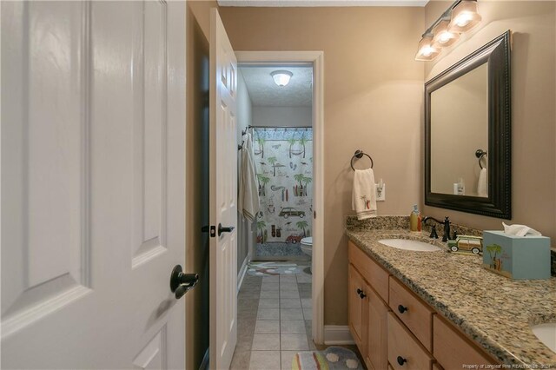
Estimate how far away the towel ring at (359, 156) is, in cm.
193.3
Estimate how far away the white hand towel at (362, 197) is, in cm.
183.1
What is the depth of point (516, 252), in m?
0.95
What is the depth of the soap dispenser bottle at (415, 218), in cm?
181.2
